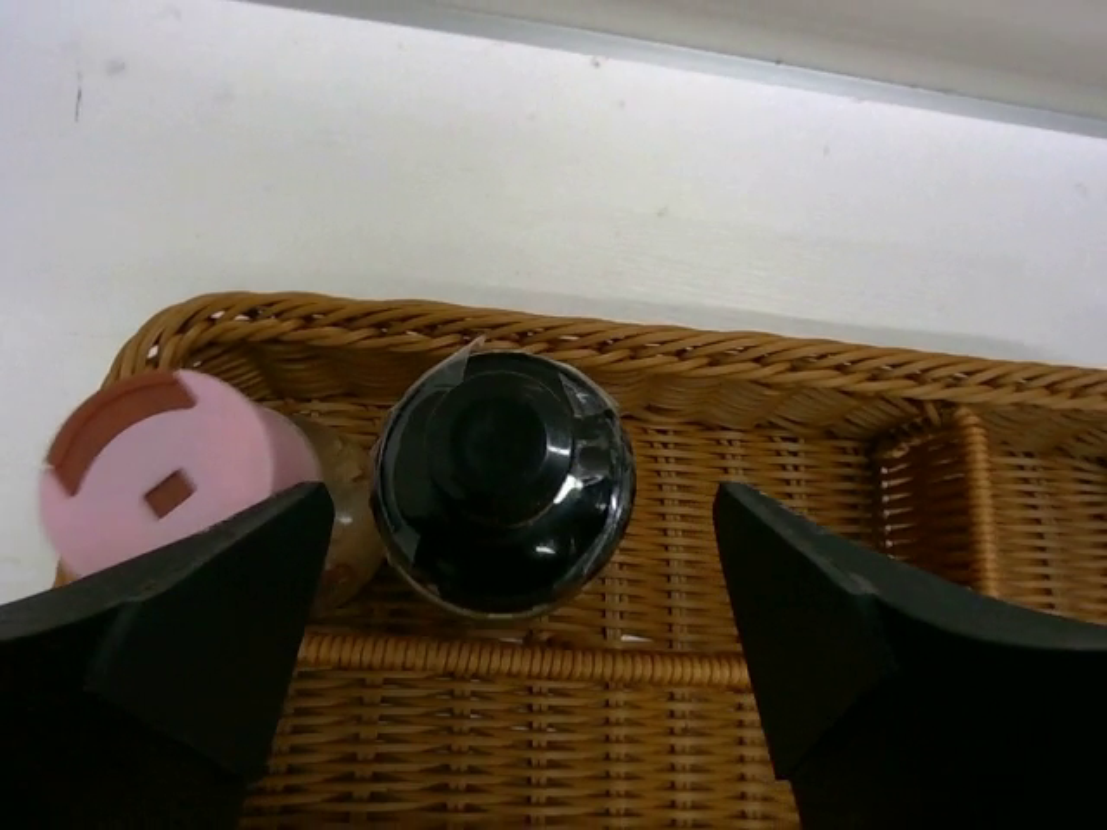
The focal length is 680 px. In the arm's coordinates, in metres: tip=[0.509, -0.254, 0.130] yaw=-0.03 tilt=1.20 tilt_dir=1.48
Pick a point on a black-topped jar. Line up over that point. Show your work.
Black-topped jar: pixel (505, 459)
Where the gripper would land: (519, 499)
Error right in the picture ≈ -0.004 m
Error up in the picture ≈ 0.005 m
Picture right, in the arm's axes = (cos(yaw), sin(yaw)) = (cos(-0.03), sin(-0.03)) = (1.000, -0.030)
Picture up, in the arm's axes = (-sin(yaw), cos(yaw)) = (0.030, 1.000)
Move = error right * picture right + error up * picture up = -0.004 * (1.000, -0.030) + 0.005 * (0.030, 1.000) = (-0.004, 0.005) m
Target = tip + move = (0.509, -0.254) + (-0.004, 0.005) = (0.505, -0.249) m
Distance to move = sqrt((-0.004)^2 + 0.005^2) = 0.006 m
Lined up before the move (within 0.02 m)? 0.006 < 0.02, so yes
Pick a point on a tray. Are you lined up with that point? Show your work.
Tray: pixel (601, 713)
Where the gripper would land: (519, 499)
Error right in the picture ≈ 0.042 m
Error up in the picture ≈ -0.054 m
Picture right, in the arm's axes = (cos(yaw), sin(yaw)) = (cos(-0.03), sin(-0.03)) = (1.000, -0.030)
Picture up, in the arm's axes = (-sin(yaw), cos(yaw)) = (0.030, 1.000)
Move = error right * picture right + error up * picture up = 0.042 * (1.000, -0.030) + (-0.054) * (0.030, 1.000) = (0.040, -0.055) m
Target = tip + move = (0.509, -0.254) + (0.040, -0.055) = (0.549, -0.309) m
Distance to move = sqrt(0.040^2 + (-0.055)^2) = 0.068 m
Lined up (within 0.02 m)? 0.068 >= 0.02, so no
